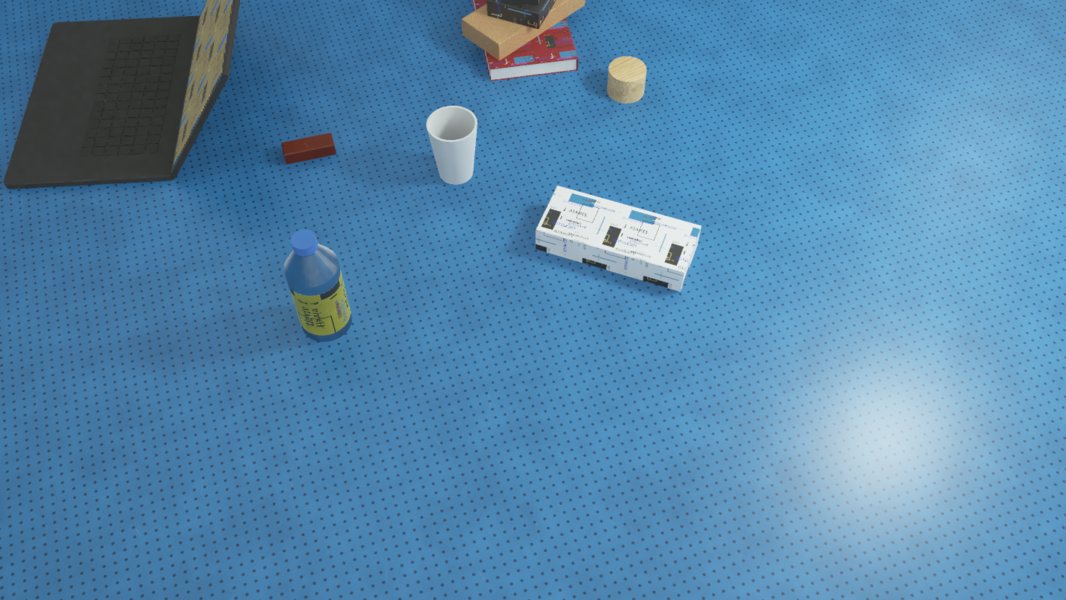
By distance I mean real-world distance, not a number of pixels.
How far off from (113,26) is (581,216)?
86.1cm

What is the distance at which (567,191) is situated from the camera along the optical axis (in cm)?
140.8

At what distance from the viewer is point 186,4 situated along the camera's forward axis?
1.710 meters

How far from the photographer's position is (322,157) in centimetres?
150.2

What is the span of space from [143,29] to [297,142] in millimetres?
387

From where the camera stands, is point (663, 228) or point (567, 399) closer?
point (567, 399)

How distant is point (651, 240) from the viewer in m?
1.356

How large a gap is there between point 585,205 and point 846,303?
14.52 inches

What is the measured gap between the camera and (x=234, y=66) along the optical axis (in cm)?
161.9

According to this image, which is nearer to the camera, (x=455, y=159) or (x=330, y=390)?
(x=330, y=390)

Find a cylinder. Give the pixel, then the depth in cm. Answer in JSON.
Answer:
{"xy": [626, 79], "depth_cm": 153.8}

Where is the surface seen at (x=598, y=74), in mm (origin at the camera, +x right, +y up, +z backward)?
(102, 354, -1609)

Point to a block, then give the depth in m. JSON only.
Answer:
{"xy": [308, 148], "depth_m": 1.485}

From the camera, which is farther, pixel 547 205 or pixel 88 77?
pixel 88 77

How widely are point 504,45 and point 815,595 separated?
3.011ft

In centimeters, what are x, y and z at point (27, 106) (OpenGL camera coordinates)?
(-76.5, 29.3, -155.1)

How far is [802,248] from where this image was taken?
4.604ft

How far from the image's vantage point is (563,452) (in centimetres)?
122.1

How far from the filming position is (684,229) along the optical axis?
1.368 m
